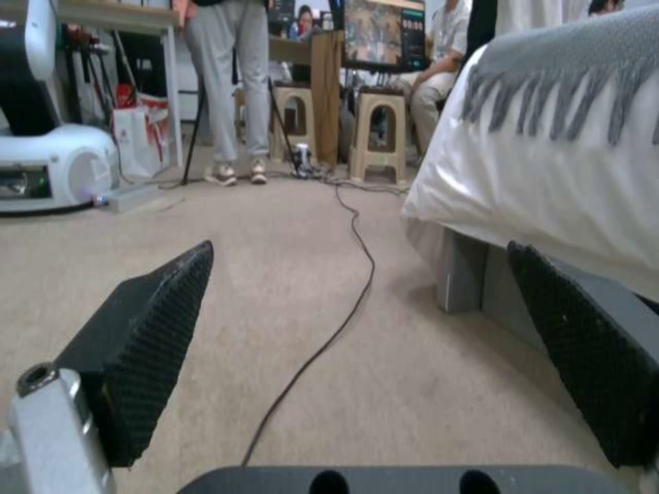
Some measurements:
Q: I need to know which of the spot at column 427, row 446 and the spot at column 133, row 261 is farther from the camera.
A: the spot at column 133, row 261
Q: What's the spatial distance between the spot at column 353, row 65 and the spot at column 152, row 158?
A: 1.32 metres
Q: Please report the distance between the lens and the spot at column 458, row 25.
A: 2.31 metres
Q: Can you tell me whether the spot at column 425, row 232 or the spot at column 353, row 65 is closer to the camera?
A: the spot at column 425, row 232
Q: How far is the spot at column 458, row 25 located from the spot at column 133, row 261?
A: 2.27 metres
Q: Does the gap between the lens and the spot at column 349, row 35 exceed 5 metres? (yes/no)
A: no
